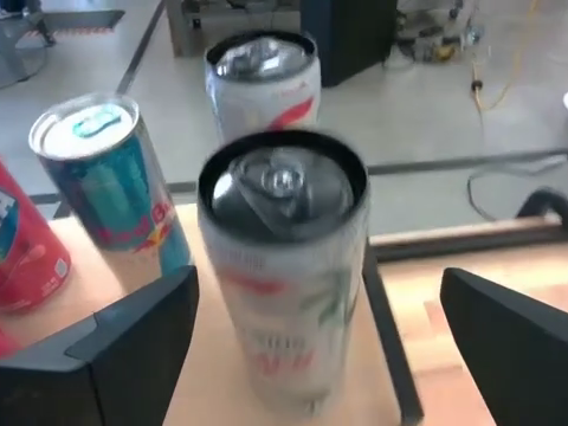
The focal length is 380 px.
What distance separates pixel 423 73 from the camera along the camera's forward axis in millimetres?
2731

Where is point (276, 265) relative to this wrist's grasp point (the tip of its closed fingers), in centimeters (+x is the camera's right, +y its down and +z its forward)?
(-1.3, -0.5, 0.4)

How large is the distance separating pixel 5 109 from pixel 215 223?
10.518 feet

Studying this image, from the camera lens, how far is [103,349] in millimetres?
61

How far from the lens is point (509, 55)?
2.86 m

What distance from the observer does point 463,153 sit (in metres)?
2.07

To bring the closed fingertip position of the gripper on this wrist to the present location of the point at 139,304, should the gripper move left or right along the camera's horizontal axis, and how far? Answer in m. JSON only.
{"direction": "left", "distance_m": 0.041}

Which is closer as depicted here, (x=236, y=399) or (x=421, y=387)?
(x=236, y=399)

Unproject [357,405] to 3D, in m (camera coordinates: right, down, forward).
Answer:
(0.042, 0.110, 0.217)

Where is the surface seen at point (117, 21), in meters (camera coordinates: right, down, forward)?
(-1.567, -1.801, 3.610)

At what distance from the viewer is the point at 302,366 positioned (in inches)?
6.18

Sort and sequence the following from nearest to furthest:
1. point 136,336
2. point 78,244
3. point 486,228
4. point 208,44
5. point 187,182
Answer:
point 136,336, point 78,244, point 486,228, point 187,182, point 208,44

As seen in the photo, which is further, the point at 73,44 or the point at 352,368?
the point at 73,44

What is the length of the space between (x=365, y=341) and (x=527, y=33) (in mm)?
3785

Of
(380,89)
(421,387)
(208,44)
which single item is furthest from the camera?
(208,44)

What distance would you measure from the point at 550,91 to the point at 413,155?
1.20m

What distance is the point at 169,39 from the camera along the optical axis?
331.4 centimetres

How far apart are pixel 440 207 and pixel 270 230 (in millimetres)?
1834

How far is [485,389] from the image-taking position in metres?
0.09

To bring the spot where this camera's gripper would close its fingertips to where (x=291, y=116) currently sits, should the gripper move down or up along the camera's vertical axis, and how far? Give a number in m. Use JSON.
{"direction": "up", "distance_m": 0.065}

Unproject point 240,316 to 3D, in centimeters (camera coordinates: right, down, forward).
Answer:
(-1.6, 3.8, 14.1)

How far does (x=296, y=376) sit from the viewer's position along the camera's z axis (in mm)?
165

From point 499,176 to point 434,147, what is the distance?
0.37m

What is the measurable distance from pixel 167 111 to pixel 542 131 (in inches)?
89.22

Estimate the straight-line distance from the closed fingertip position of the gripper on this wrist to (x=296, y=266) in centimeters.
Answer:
0.9

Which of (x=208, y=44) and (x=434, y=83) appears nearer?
(x=434, y=83)

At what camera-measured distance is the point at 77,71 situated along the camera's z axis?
296.3cm
